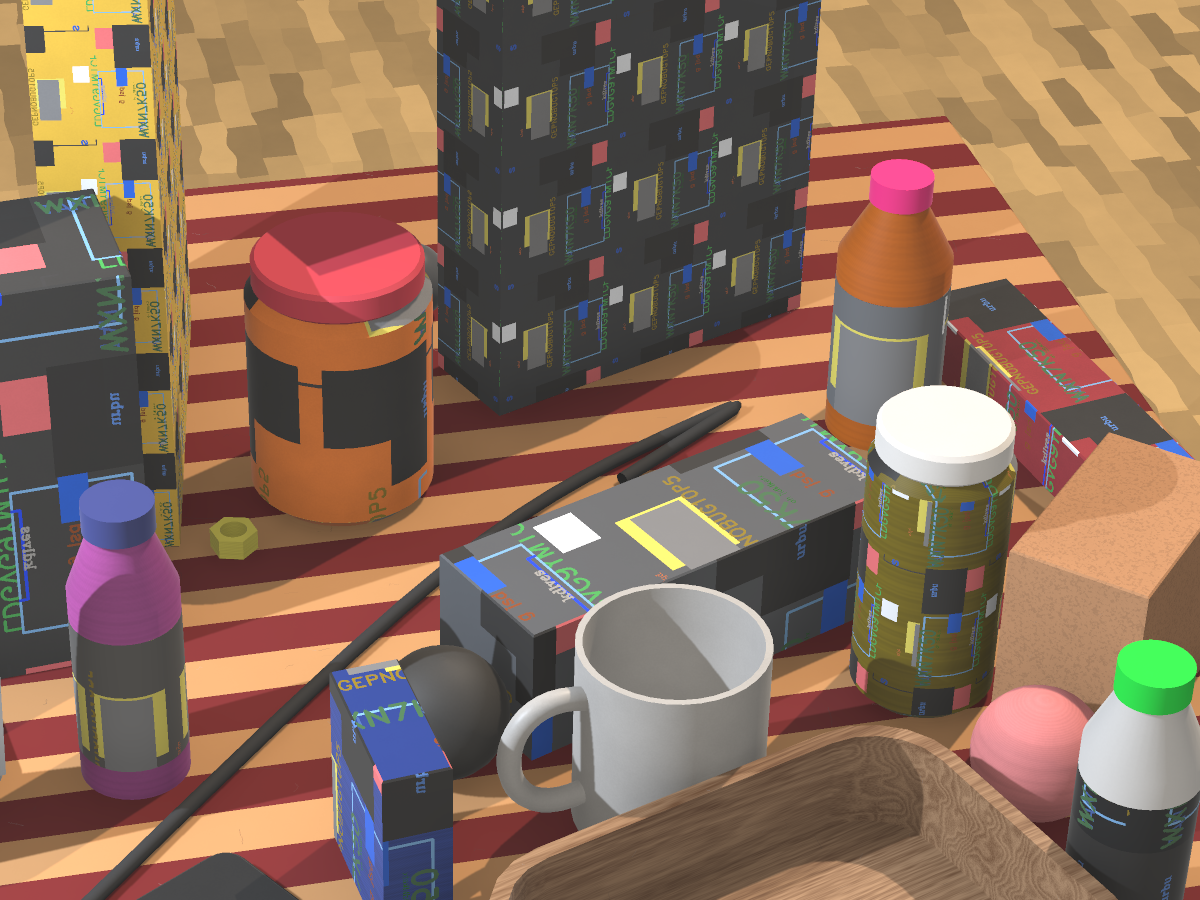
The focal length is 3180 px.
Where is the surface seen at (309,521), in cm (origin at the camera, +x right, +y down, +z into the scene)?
(-13.6, 3.3, 148.7)

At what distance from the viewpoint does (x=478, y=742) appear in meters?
1.310

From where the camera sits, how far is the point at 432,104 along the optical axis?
3458mm

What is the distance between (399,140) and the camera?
3388 millimetres

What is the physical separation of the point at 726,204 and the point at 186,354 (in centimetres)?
27.9

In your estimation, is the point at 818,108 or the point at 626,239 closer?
the point at 626,239

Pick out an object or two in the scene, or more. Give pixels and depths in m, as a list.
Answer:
- box (664,528): 1.379 m
- ball (1031,748): 1.291 m

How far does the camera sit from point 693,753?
1.261 meters

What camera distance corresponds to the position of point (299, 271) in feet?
4.709

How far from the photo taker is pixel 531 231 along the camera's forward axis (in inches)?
59.92

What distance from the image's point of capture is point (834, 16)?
12.008ft

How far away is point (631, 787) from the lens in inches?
50.18

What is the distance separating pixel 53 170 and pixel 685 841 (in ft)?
1.291

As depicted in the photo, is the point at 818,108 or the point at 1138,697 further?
the point at 818,108

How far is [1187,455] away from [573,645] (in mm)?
338

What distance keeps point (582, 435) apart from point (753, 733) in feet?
1.032

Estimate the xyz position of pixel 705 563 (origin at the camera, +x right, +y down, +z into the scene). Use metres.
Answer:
(0.045, 0.048, 1.358)
